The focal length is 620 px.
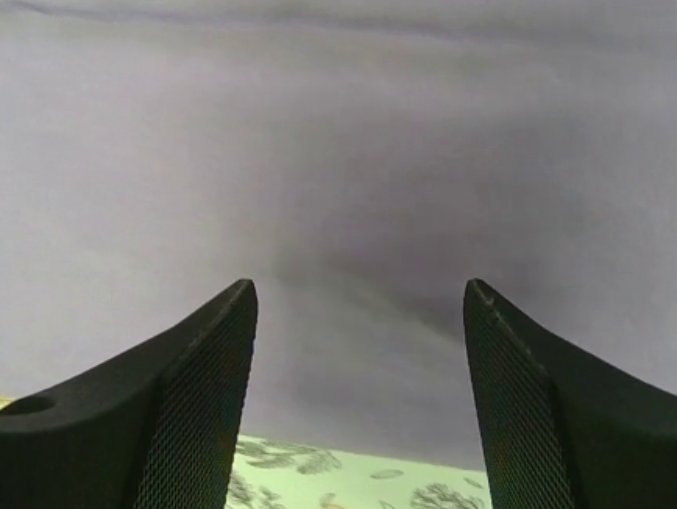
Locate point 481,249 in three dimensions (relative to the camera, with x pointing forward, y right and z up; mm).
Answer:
(156, 37, 1)

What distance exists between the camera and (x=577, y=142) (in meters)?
0.136

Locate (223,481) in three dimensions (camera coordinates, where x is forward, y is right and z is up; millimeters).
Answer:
(121, -22, -43)

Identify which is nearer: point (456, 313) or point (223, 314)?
point (223, 314)

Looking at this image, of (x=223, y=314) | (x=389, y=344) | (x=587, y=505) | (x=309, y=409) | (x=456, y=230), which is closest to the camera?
(x=587, y=505)

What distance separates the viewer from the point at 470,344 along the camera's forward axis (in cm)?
14.4

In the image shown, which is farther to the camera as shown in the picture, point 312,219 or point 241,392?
point 312,219

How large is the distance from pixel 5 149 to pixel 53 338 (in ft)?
0.222

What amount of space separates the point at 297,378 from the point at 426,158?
8.4 cm

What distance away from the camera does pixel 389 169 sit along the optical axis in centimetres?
15.1

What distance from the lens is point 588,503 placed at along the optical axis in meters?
0.068

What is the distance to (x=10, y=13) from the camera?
0.157m

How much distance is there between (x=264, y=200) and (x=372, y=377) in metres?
0.062

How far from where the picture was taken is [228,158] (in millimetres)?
161

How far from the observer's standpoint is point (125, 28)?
151 millimetres

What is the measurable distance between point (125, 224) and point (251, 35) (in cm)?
7.1

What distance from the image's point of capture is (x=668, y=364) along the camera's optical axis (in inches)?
6.20

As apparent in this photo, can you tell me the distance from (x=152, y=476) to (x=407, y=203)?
0.093m

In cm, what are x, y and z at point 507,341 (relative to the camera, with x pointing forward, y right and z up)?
(10.5, 2.9, -1.5)

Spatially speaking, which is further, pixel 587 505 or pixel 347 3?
pixel 347 3

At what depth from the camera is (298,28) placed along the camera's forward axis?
0.140m

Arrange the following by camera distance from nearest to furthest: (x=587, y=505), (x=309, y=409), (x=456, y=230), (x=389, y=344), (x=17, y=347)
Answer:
(x=587, y=505)
(x=456, y=230)
(x=389, y=344)
(x=309, y=409)
(x=17, y=347)

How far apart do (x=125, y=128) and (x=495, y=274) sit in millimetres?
106
